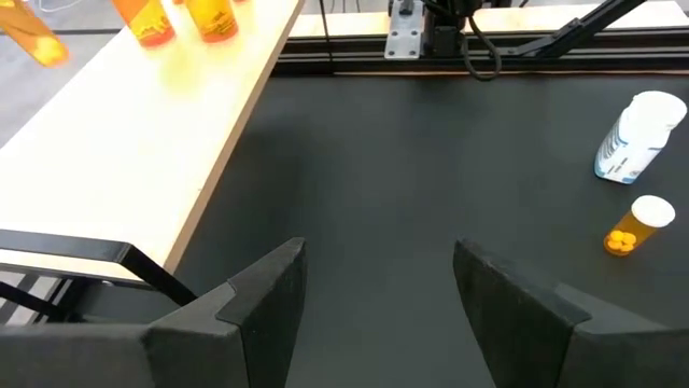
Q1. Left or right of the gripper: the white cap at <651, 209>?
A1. right

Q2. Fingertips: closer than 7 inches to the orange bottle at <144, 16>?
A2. nope

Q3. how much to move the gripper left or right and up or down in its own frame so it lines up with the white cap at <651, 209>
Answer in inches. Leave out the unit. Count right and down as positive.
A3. [9, 2]

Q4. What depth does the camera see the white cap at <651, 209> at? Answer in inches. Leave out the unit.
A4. 11

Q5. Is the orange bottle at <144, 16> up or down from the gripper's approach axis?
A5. up

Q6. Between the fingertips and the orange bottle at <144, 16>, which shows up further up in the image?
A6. the orange bottle at <144, 16>

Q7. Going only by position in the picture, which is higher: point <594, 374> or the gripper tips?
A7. the gripper tips

